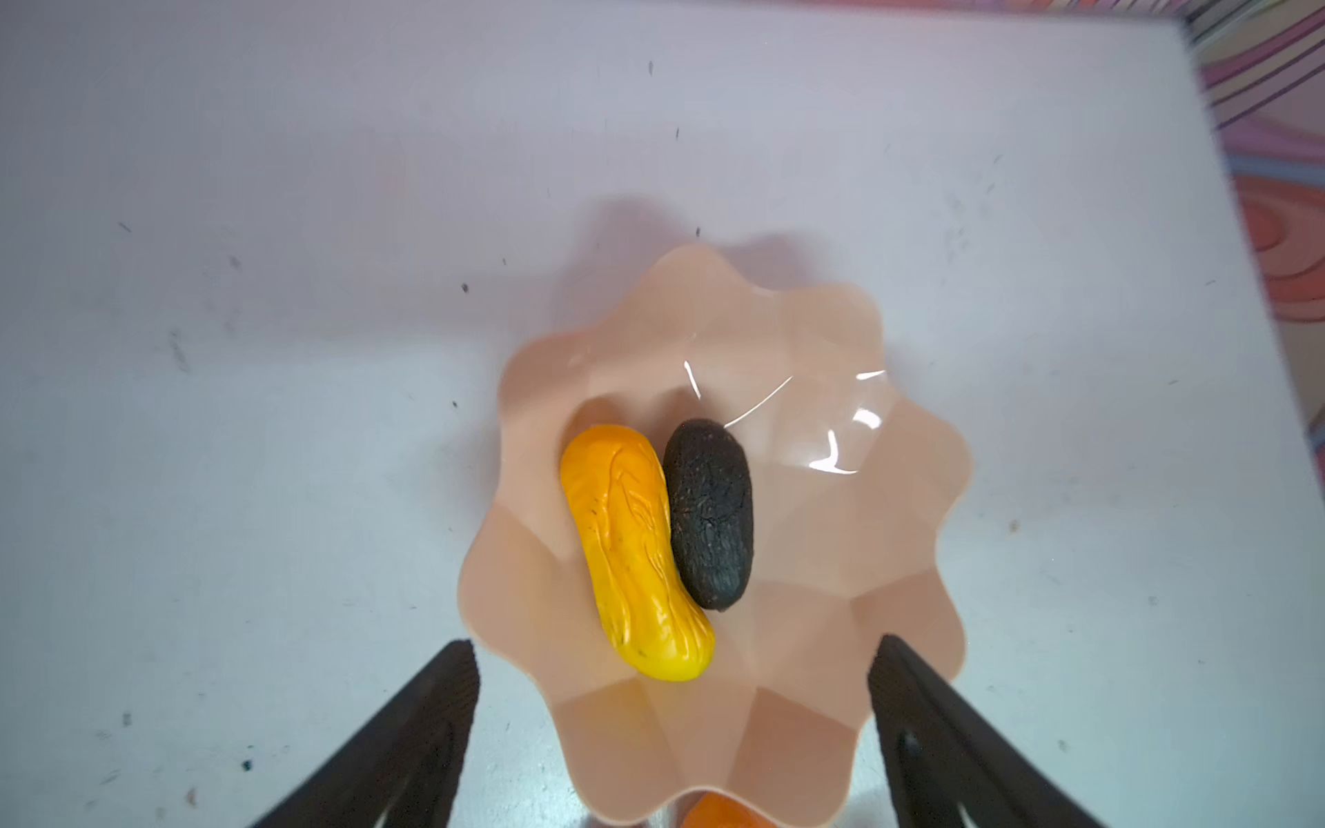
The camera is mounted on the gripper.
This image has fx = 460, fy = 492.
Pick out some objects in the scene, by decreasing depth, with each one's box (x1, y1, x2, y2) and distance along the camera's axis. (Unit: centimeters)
1. pink scalloped bowl: [459, 246, 972, 827]; 27.5 cm
2. black oblong object: [662, 419, 754, 611]; 23.0 cm
3. yellow toy vegetable: [560, 425, 714, 681]; 21.0 cm

